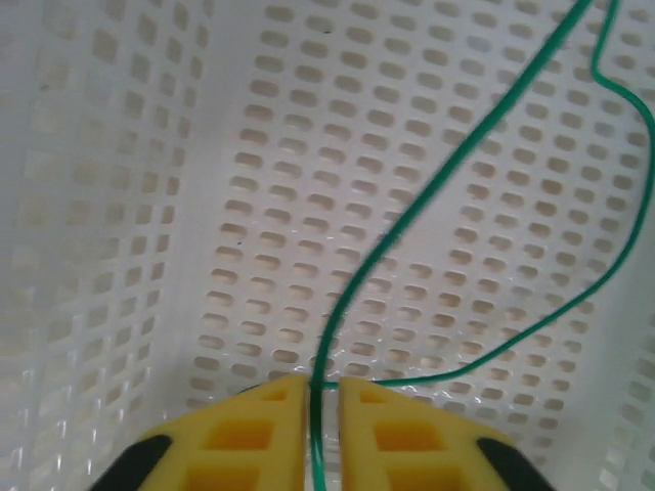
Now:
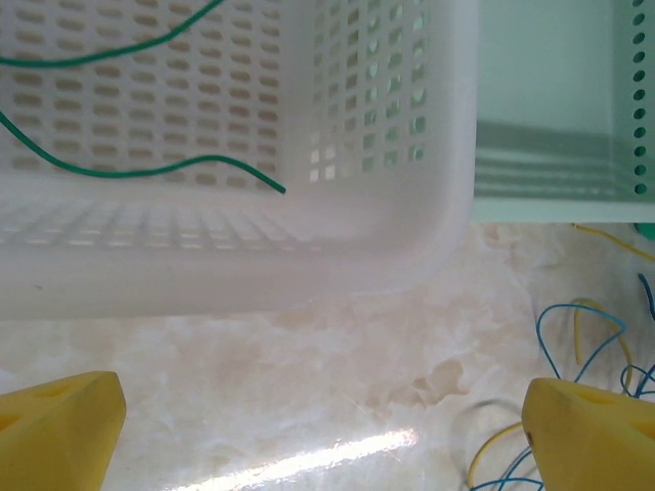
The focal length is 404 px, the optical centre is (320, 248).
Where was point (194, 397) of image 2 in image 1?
out of view
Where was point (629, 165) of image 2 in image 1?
out of view
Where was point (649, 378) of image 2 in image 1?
out of view
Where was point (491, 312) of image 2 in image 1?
out of view
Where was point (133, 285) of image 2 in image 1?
out of view
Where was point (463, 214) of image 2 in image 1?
out of view
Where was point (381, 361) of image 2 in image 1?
out of view
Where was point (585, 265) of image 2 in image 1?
out of view
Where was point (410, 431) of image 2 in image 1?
out of view
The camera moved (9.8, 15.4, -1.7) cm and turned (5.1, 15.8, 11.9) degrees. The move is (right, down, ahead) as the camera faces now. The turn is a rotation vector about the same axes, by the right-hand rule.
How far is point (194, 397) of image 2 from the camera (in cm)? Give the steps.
Same point in image 1: out of view, so can't triangulate
Estimated depth ≈ 21.1 cm
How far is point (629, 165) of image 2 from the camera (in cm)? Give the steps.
Same point in image 1: out of view, so can't triangulate
Estimated depth ≈ 32.3 cm
